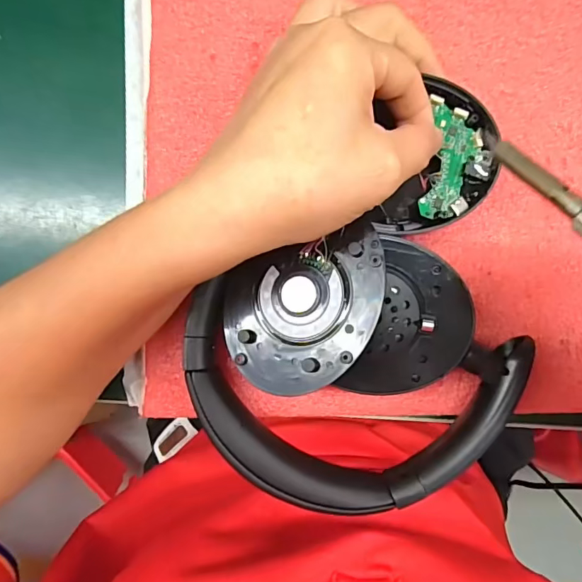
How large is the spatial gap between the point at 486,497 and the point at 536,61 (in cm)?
31.7

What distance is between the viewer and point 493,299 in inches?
9.29

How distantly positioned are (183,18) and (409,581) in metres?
0.30

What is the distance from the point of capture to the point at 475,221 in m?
0.24

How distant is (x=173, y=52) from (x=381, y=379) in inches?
7.50

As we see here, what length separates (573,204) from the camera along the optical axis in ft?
0.49

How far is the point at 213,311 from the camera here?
21.9 cm

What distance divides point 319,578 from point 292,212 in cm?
17.1

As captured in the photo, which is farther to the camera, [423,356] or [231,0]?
[231,0]

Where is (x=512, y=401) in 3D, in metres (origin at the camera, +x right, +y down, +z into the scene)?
(0.105, 0.052, 0.212)

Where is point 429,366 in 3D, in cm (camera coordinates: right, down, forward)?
(6.6, 3.5, 21.2)

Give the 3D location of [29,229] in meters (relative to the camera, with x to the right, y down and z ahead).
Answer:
(-0.133, -0.031, 0.247)

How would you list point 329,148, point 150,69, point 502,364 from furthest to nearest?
point 150,69, point 502,364, point 329,148

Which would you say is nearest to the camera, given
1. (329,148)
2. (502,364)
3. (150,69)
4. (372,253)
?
(329,148)

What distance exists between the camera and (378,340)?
20.9cm

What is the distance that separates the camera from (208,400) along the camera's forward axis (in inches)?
8.42

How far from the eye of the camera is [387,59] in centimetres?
17.0

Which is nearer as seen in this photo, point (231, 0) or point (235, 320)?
point (235, 320)

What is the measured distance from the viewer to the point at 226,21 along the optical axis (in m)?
0.24

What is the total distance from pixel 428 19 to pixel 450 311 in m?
0.15

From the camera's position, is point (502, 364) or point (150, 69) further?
point (150, 69)

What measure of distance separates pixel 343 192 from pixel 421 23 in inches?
5.20

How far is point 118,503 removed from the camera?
0.29 meters
